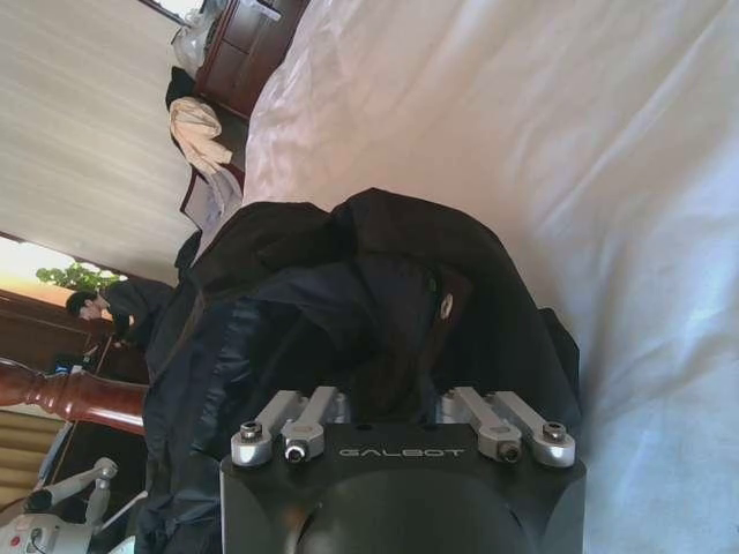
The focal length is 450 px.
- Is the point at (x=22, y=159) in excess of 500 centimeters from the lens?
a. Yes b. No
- b. No
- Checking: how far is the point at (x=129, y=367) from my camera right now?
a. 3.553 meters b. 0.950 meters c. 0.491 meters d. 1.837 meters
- a. 3.553 meters
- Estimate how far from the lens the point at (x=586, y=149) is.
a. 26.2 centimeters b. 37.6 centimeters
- a. 26.2 centimeters
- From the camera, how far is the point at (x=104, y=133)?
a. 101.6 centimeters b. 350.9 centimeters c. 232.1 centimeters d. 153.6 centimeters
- b. 350.9 centimeters
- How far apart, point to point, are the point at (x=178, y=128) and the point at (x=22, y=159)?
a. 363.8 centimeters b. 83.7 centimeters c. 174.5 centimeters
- c. 174.5 centimeters
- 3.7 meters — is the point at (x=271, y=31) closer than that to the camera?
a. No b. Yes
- b. Yes
